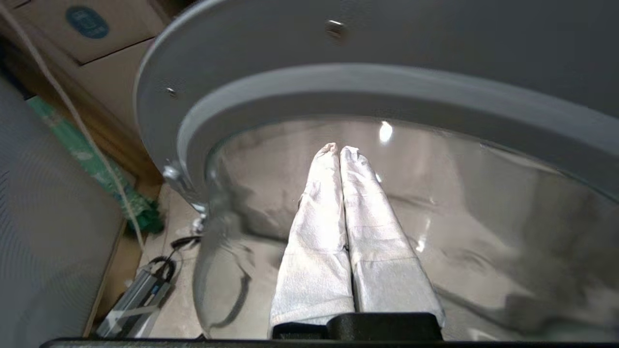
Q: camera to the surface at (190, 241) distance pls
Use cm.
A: 107.1 centimetres
